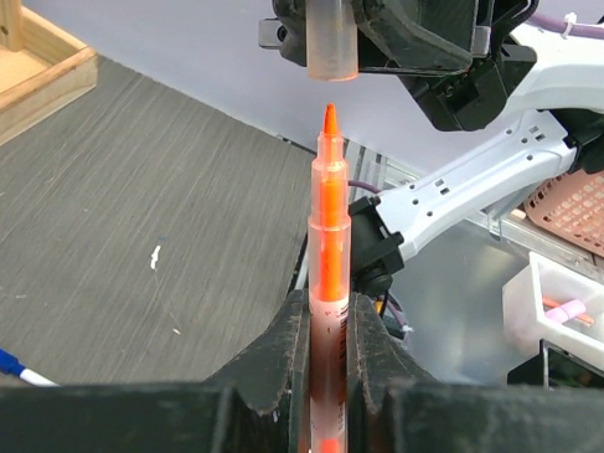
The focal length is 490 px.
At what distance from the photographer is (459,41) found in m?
0.145

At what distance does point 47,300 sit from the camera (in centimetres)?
46.9

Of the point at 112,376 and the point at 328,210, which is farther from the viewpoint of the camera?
the point at 112,376

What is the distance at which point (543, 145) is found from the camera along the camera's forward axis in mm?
449

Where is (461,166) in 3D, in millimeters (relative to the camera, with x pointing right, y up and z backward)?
(157, 58, -470)

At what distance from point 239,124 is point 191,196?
0.558ft

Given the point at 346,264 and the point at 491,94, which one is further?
the point at 491,94

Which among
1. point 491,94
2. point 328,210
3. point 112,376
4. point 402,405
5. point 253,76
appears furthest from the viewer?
point 253,76

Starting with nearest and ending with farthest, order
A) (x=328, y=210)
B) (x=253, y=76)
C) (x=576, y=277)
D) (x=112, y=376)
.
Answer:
1. (x=328, y=210)
2. (x=112, y=376)
3. (x=576, y=277)
4. (x=253, y=76)

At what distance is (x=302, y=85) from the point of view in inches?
29.36

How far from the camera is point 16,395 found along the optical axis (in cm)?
3.6

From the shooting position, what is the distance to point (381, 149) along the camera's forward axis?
0.800 meters

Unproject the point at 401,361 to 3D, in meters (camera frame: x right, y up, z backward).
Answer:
(0.019, -0.025, -0.090)

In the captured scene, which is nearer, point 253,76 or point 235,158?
point 235,158

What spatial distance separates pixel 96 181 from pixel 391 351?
54.9 cm

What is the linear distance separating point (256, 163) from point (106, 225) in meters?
0.228

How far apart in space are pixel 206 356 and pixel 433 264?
1.173ft

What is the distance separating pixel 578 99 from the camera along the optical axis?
1.215ft

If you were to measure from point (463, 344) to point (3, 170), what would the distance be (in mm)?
578

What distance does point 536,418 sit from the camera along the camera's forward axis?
0.032 m

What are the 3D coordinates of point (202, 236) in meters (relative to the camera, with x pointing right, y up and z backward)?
(-0.116, -0.012, -0.580)

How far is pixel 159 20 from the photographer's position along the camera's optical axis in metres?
0.716

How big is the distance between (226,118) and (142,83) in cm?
12.5
